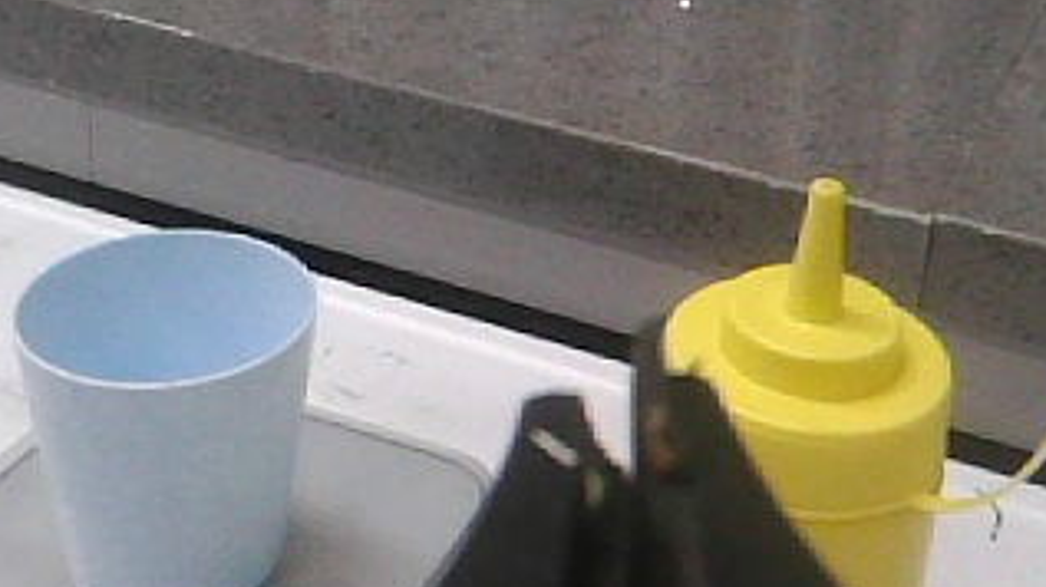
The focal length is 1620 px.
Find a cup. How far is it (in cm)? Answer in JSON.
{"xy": [160, 338], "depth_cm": 44.5}
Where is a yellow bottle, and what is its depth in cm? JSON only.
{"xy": [836, 384], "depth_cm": 32.5}
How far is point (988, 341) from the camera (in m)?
0.570
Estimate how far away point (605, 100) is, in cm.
63.3
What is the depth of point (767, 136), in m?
0.612
